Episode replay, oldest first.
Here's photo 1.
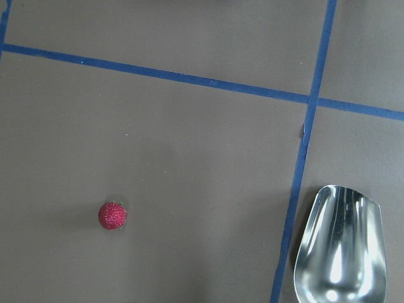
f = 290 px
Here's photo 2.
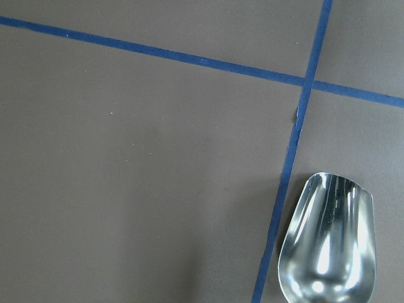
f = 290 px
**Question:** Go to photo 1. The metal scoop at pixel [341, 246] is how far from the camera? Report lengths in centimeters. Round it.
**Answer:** Maybe 33 centimeters.

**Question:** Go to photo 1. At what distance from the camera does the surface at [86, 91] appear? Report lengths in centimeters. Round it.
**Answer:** It's roughly 36 centimeters from the lens.

